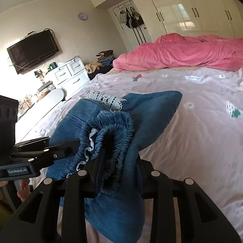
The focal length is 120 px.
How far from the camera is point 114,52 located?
253.6 cm

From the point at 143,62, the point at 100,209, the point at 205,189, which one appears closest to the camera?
the point at 100,209

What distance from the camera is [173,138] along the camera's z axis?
23.8 centimetres

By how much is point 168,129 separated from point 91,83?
2.371ft

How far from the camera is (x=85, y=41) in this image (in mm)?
1823

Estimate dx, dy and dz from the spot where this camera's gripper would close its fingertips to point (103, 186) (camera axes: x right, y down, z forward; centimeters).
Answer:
(-1.5, 2.5, -3.0)

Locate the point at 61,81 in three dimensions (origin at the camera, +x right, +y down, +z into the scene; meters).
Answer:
(-0.778, -0.533, 1.297)

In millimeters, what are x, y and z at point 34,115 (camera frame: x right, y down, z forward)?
(-978, -71, 1023)

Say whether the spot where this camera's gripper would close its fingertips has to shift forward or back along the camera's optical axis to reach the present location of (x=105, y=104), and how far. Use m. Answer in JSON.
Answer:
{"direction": "forward", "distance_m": 0.056}

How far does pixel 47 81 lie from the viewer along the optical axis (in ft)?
4.113

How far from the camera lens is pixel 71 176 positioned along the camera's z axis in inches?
2.75

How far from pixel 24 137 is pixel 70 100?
809 millimetres

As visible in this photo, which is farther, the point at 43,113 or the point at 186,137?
the point at 43,113

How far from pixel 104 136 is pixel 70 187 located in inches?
2.52

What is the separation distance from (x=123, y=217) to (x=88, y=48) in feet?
8.262

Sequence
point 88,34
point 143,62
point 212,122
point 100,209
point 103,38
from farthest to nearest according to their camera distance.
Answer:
point 103,38
point 88,34
point 143,62
point 212,122
point 100,209

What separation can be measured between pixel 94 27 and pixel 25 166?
293.8 cm

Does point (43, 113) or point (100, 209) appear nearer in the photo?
point (100, 209)

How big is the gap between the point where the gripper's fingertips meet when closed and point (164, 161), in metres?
0.124

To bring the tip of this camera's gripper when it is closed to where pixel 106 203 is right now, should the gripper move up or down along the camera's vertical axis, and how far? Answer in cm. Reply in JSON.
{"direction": "down", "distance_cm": 4.3}

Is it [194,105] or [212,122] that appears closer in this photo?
[212,122]

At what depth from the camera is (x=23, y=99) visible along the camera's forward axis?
1103 mm

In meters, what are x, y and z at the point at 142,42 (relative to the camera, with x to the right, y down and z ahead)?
(0.590, -2.213, 2.618)

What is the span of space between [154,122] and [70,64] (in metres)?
1.634

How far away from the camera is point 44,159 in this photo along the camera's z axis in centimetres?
10.1

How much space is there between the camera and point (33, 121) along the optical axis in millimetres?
1007

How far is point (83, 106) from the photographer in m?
0.176
